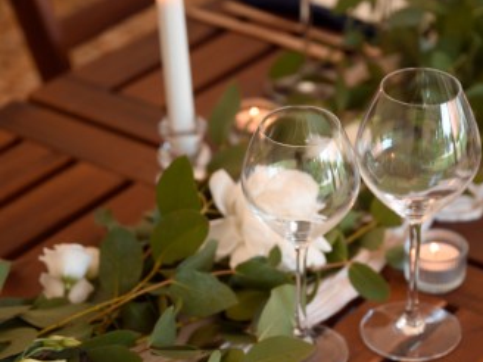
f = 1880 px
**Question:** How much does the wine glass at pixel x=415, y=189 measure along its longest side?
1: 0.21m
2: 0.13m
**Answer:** 1

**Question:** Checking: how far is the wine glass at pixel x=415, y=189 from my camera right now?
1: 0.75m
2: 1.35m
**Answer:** 2

